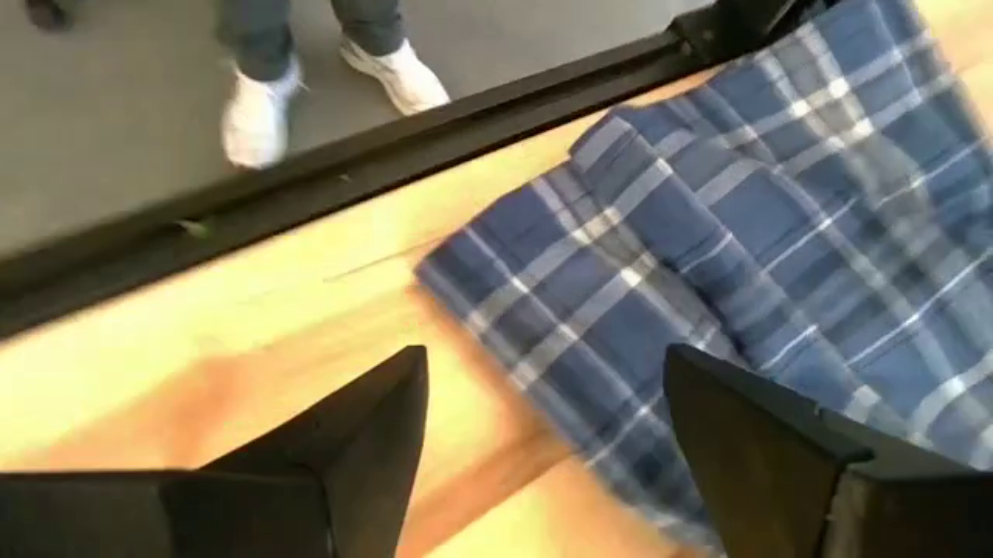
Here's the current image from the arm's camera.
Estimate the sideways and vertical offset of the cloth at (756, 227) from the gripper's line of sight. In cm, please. 6.9 centimetres right, 1.6 centimetres up.
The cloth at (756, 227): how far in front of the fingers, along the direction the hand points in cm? 5.8 centimetres.
